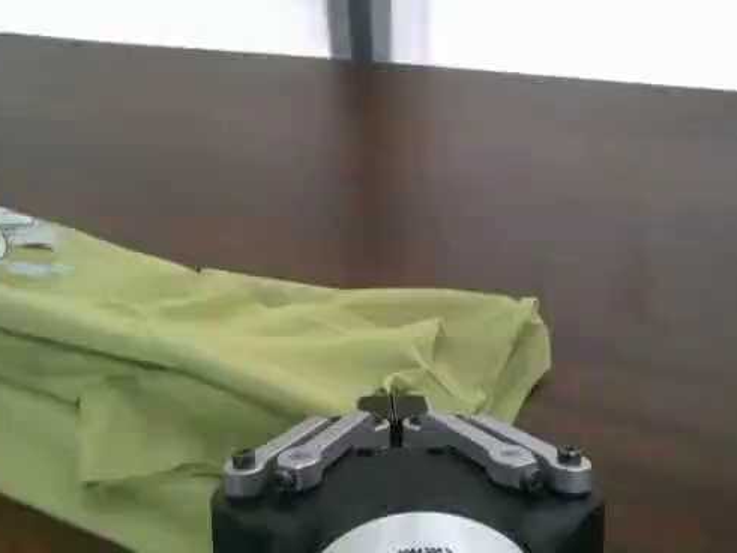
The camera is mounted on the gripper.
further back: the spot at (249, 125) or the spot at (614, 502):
spot at (249, 125)
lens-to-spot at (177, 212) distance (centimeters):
42.9
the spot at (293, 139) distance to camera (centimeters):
51.2
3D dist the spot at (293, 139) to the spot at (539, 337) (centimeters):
33.6
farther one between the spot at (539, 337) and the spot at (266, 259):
spot at (266, 259)
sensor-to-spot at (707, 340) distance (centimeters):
29.5
